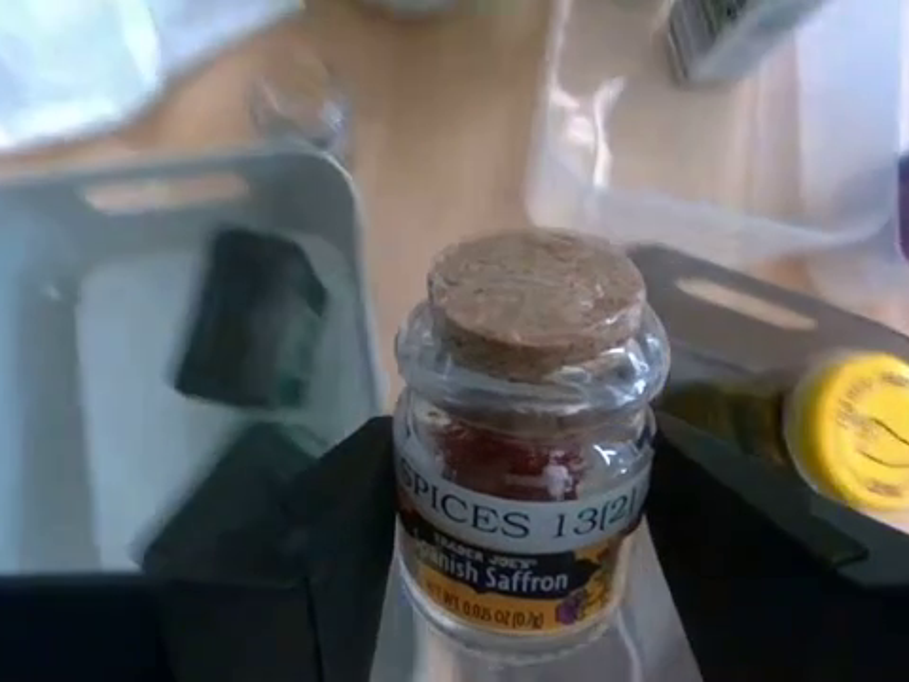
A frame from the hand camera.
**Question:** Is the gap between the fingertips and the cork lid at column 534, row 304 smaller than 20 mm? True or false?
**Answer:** false

